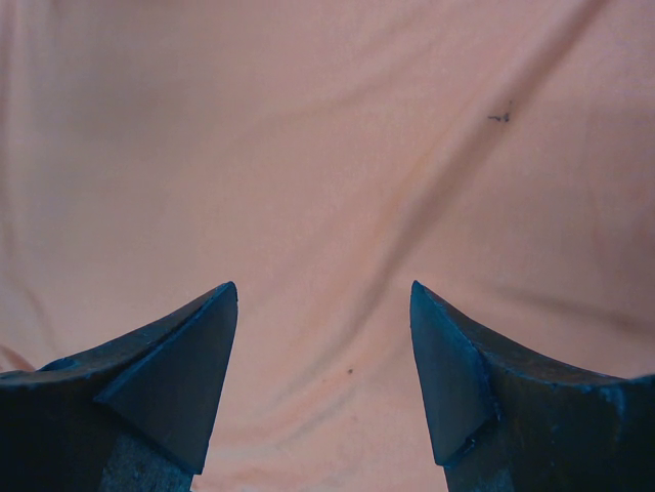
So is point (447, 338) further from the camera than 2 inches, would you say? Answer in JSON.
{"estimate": true}
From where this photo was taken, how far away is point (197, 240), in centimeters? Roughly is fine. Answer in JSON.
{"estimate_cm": 29}
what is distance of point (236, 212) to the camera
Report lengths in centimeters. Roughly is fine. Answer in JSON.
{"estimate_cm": 28}
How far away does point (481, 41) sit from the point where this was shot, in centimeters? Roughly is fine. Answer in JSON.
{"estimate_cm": 22}
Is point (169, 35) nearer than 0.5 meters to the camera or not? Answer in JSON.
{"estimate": true}
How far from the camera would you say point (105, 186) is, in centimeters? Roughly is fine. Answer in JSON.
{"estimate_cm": 31}
